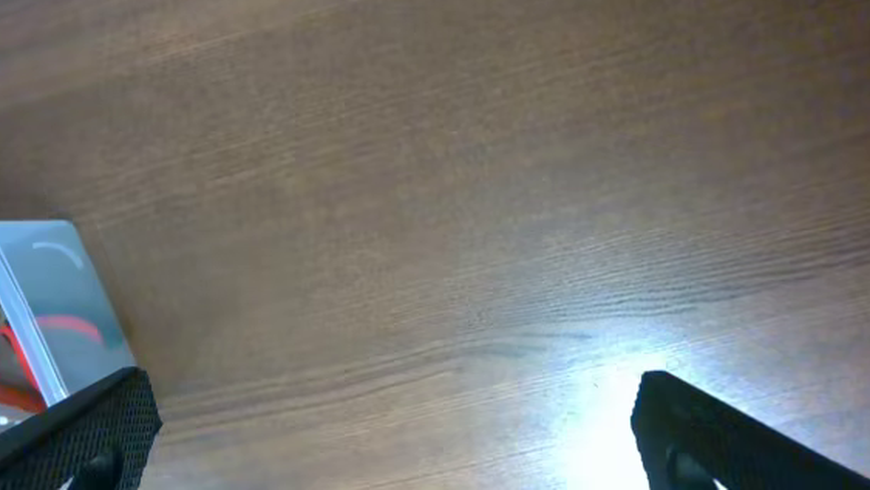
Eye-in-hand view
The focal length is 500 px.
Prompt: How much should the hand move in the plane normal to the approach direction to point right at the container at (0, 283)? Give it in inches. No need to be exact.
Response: 8 inches to the left; 3 inches down.

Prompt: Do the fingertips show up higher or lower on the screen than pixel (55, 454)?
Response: Higher.

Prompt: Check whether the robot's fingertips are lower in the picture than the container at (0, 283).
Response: Yes.

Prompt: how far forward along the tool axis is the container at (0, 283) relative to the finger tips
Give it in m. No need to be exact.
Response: 0.16 meters.

